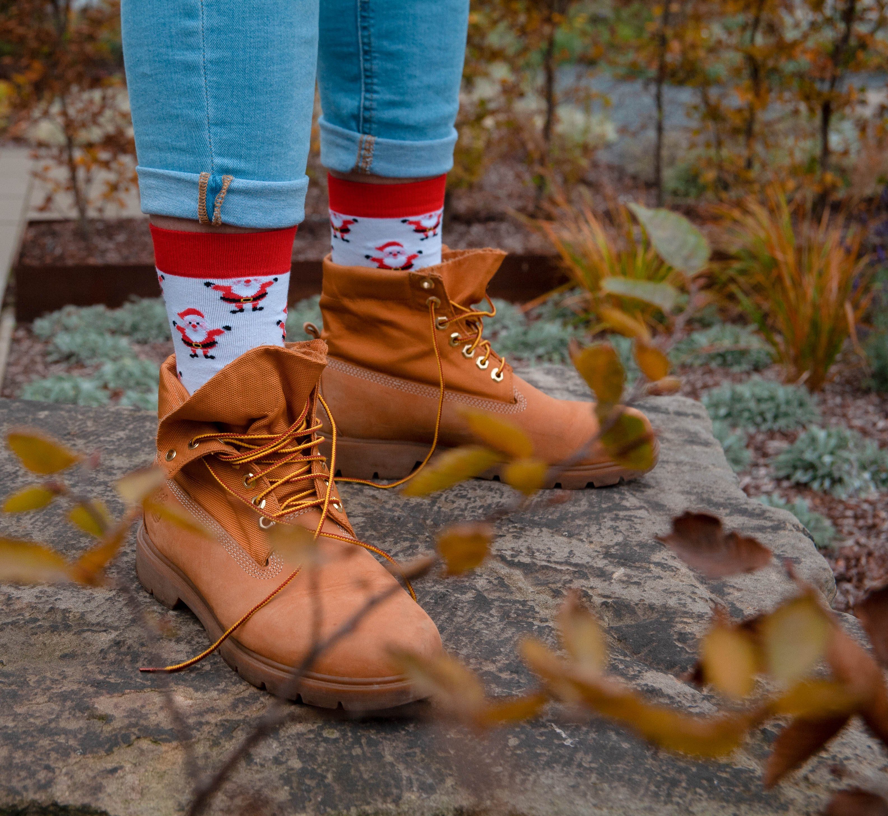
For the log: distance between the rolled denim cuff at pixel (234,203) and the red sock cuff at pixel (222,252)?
Close to 4.0 centimetres.

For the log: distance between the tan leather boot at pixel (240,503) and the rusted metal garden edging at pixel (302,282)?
Close to 139.2 centimetres.

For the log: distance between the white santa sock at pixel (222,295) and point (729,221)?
Close to 157.3 centimetres.

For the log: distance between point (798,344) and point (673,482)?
Close to 73.1 centimetres.

